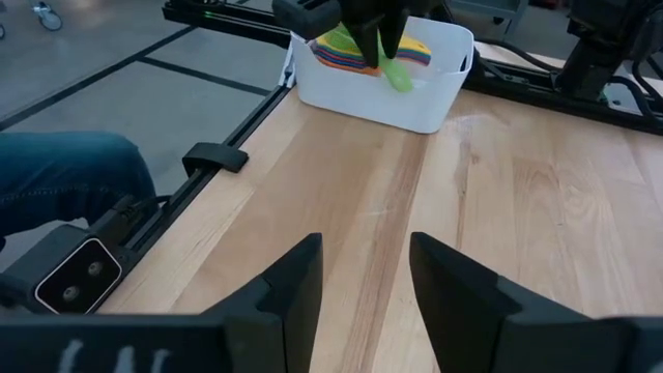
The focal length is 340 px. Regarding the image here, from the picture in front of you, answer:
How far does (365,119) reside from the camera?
0.39m

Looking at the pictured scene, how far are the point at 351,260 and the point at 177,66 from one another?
7.532ft

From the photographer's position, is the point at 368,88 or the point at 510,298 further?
the point at 368,88

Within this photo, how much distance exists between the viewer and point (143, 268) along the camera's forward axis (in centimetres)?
23.9

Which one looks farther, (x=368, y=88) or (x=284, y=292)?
(x=368, y=88)

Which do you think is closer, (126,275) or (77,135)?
(126,275)

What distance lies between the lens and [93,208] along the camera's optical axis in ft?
1.89

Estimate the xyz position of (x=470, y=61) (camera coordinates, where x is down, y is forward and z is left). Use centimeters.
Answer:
(-13.0, 34.0, -14.0)

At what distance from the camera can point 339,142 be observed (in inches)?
14.00

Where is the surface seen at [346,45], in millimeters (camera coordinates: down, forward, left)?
(-156, 364, -14)

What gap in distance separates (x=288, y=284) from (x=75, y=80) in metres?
2.50

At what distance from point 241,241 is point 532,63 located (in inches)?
19.38

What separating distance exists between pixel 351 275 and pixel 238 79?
2.06 meters

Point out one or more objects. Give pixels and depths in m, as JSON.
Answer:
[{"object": "basket", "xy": [383, 88], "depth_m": 0.351}]

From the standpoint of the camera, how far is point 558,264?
0.27 m

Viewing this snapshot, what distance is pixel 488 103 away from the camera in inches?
17.14

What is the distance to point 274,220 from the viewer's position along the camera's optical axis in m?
0.28

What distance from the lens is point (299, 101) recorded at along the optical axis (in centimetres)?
40.6
